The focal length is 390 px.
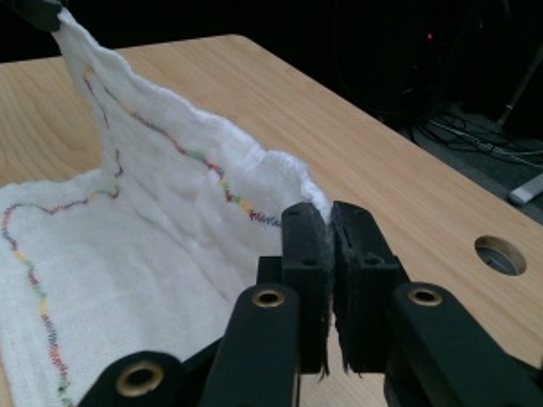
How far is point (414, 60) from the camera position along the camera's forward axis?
1.546m

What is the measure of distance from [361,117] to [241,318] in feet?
1.625

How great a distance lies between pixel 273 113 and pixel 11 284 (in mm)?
334

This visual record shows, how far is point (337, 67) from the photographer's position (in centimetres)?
165.8

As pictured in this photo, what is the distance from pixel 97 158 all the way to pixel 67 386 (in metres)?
0.222

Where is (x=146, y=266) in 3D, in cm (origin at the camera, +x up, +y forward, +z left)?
(-4.8, 30.1, 9.5)

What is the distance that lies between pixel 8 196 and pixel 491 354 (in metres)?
0.380

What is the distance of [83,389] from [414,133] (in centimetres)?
187.1

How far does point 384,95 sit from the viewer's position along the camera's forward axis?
1.676 metres

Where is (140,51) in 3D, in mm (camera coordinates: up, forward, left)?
(223, 579, 190)

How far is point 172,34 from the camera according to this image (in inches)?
40.56

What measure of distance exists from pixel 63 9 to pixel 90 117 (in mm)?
227

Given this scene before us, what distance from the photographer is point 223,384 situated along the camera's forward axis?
0.051 meters

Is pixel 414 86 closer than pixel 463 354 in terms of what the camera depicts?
No

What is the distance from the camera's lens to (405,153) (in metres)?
0.473

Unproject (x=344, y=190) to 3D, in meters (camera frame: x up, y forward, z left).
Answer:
(0.013, 0.402, -0.077)

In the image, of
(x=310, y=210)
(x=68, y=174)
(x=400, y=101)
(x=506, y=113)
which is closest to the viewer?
(x=310, y=210)

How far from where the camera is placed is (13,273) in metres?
0.283

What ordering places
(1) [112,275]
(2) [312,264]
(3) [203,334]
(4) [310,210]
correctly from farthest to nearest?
(1) [112,275], (3) [203,334], (4) [310,210], (2) [312,264]

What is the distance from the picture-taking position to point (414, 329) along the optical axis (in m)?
0.061

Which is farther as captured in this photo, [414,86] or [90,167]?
[414,86]

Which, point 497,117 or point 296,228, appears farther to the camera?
point 497,117

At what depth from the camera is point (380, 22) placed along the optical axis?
1.482 m
